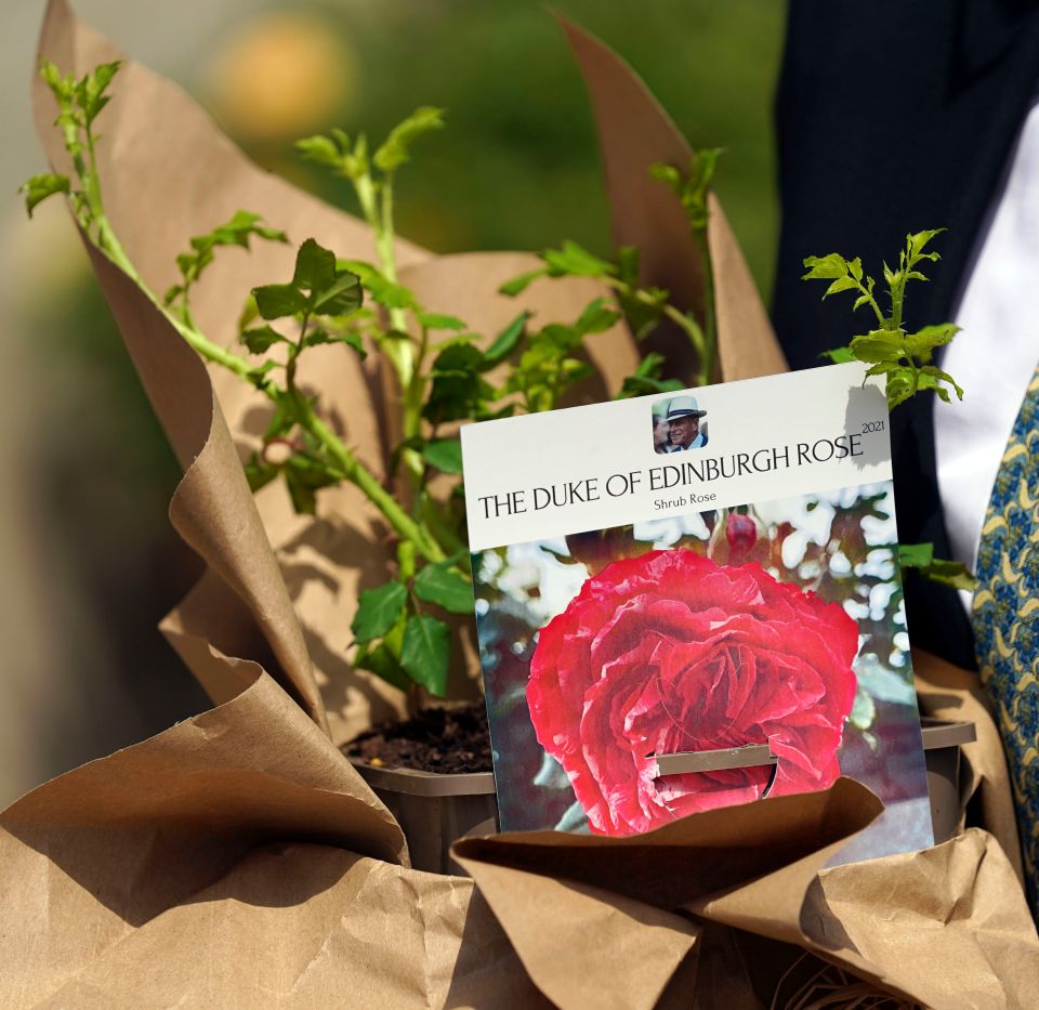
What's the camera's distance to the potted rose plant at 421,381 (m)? 0.66
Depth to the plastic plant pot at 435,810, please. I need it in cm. 53
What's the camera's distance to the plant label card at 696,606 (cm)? 52
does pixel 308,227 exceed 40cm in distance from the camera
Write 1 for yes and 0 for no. 1
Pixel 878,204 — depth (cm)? 64
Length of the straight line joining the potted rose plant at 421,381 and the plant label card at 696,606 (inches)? 7
